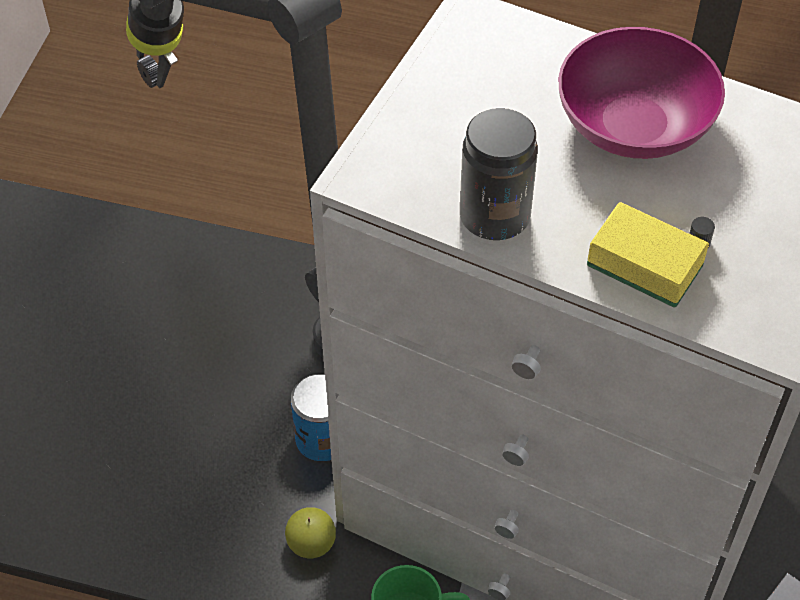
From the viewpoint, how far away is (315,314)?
213.9 cm

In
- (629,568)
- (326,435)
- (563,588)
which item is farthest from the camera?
(326,435)

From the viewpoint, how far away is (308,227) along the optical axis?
316.5 centimetres

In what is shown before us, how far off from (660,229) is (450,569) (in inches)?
27.09

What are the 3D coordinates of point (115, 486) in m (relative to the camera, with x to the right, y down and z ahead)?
(-0.378, 0.248, 1.976)

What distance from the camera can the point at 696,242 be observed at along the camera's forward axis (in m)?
1.324

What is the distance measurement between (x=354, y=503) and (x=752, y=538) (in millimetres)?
523

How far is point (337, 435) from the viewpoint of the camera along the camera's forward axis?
1.759m

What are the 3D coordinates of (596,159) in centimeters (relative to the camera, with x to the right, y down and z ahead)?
(18.8, -13.5, 142.5)

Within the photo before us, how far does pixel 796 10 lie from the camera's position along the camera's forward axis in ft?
11.645

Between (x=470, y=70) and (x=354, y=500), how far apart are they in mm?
607

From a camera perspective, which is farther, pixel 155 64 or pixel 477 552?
pixel 155 64

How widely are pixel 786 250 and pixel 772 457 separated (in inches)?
7.56

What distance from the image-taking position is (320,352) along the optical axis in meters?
2.084

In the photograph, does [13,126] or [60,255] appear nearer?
[60,255]

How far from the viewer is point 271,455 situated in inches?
78.86

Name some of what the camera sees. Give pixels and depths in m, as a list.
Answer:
- gear (148, 70): 2.087 m
- jar (498, 174): 1.287 m

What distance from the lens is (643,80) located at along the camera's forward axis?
4.833ft
